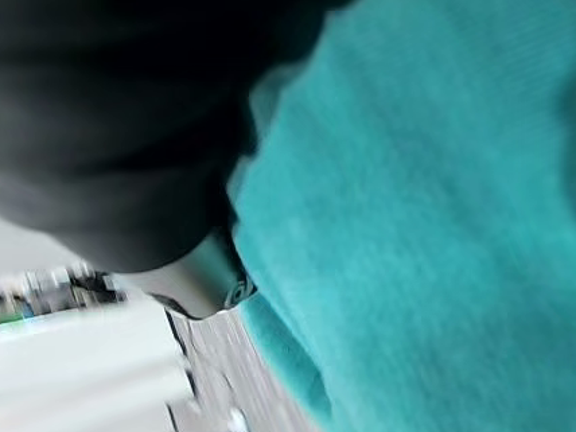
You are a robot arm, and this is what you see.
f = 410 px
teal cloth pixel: (510, 263)
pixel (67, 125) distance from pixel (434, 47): 6.2 cm.
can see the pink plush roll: No.
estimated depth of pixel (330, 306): 6.9 cm.
